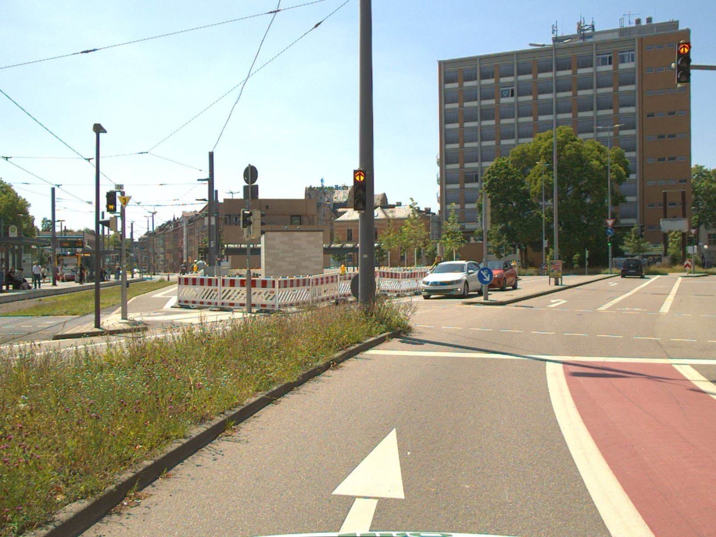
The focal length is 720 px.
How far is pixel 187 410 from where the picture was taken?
6.22m

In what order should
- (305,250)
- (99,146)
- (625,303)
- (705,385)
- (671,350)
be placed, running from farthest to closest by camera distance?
(305,250) > (625,303) > (99,146) > (671,350) > (705,385)

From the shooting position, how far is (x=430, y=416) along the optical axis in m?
7.25

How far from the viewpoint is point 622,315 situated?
20342 mm

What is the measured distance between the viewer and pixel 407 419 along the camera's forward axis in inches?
283

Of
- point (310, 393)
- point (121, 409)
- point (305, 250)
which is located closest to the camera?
point (121, 409)

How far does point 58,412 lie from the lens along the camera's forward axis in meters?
5.33

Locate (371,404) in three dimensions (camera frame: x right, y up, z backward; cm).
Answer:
(15, -139, -774)

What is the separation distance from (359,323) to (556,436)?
6.16 meters

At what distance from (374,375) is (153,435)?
471cm

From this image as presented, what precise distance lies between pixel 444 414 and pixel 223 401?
231cm

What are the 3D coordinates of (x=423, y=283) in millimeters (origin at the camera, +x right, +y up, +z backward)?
(2668, -609, -29563)

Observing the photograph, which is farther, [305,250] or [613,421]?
[305,250]

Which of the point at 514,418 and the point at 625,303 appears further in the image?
the point at 625,303

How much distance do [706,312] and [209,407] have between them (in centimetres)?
1950

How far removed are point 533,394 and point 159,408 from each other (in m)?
4.57

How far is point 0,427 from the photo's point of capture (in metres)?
4.85

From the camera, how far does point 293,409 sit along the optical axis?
751 cm

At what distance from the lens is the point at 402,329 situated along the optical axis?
1491cm

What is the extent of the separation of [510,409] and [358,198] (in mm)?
7982

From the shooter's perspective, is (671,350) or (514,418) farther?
(671,350)

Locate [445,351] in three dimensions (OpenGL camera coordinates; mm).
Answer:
(1480, -1348, -12299)

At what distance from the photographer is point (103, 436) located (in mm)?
5544
